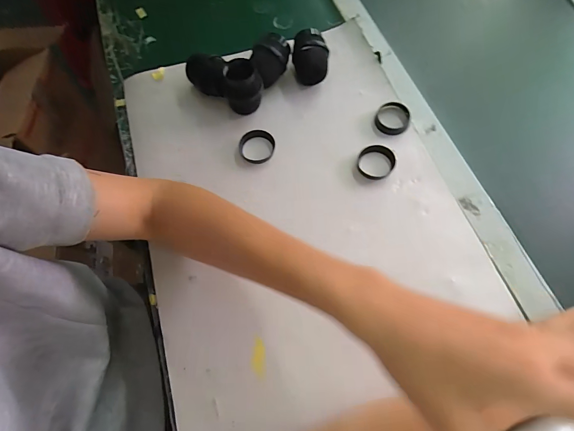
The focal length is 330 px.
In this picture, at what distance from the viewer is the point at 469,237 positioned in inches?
14.19

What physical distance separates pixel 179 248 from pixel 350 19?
0.41 metres

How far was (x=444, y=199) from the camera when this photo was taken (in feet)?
1.25

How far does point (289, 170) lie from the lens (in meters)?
0.40

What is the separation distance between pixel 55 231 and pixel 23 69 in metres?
0.82

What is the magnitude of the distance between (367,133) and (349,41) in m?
0.16

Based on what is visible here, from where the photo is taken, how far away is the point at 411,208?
0.37m

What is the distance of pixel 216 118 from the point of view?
0.44 m

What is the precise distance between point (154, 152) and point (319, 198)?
21.9cm

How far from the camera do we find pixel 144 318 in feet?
1.38

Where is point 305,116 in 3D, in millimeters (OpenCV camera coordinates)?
(24, -128, 428)

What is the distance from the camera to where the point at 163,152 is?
423 millimetres

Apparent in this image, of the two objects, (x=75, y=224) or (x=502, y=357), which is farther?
(x=75, y=224)

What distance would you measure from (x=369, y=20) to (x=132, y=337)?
0.55m

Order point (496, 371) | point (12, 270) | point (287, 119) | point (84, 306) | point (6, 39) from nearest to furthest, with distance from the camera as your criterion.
1. point (496, 371)
2. point (12, 270)
3. point (84, 306)
4. point (287, 119)
5. point (6, 39)

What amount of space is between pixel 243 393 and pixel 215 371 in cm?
3.4

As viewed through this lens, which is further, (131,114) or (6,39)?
(6,39)

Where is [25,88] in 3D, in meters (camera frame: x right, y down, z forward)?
(-0.627, -0.305, 0.794)

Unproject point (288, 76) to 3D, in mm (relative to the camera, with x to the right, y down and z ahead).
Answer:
(2, -190, 455)

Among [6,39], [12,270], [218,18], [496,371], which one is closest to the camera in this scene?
[496,371]

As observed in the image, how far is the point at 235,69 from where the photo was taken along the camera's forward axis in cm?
39.6

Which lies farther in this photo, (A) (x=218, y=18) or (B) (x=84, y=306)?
(A) (x=218, y=18)

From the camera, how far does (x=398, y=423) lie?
0.815 ft
